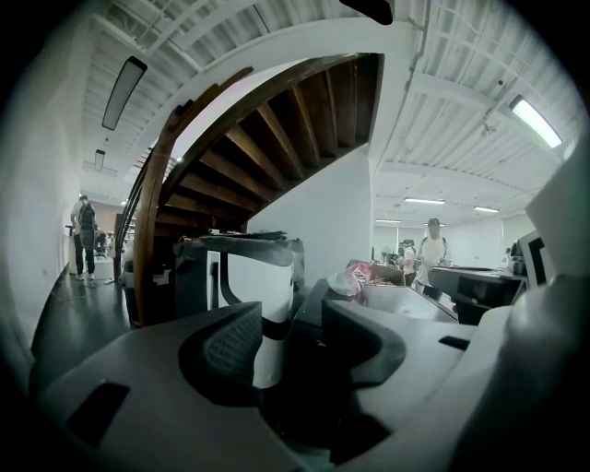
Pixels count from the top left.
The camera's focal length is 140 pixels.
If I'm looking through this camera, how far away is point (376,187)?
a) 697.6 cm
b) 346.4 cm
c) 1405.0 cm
b) 346.4 cm
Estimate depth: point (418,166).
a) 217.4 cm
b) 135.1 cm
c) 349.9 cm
a) 217.4 cm
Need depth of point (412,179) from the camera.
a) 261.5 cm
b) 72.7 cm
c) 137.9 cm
a) 261.5 cm
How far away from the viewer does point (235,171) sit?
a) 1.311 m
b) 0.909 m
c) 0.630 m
a) 1.311 m
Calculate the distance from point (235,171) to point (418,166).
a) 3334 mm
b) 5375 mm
a) 3334 mm
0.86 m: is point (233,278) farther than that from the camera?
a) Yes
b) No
b) No
